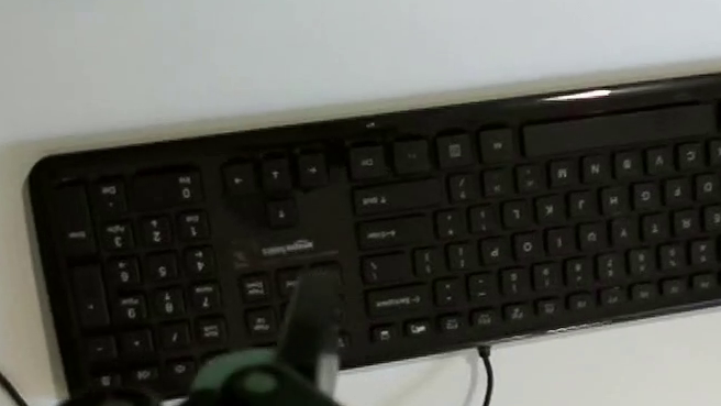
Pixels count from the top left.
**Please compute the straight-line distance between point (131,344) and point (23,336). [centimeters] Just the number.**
6.5

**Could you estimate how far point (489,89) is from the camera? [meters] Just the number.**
0.443

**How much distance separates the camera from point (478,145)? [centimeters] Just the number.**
43.5

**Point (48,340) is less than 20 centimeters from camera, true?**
no

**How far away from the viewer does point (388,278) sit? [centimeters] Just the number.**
43.8

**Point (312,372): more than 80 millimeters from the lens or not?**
yes

